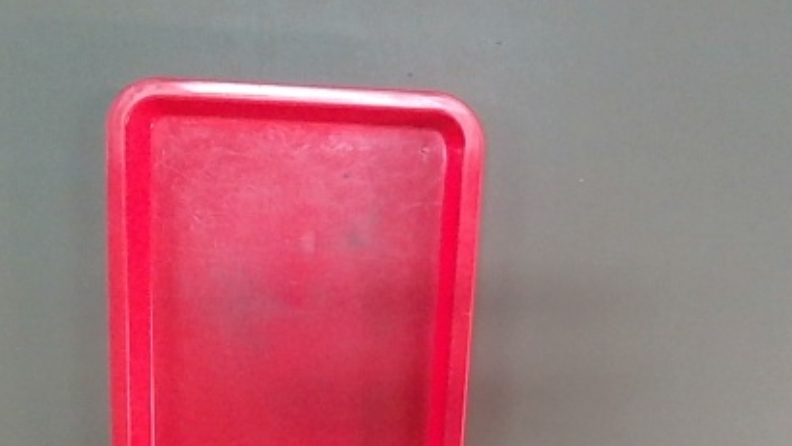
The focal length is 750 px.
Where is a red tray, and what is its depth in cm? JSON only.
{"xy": [296, 223], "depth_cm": 56.4}
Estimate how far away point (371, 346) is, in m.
0.581
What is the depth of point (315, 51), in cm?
54.2
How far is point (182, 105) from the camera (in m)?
0.531
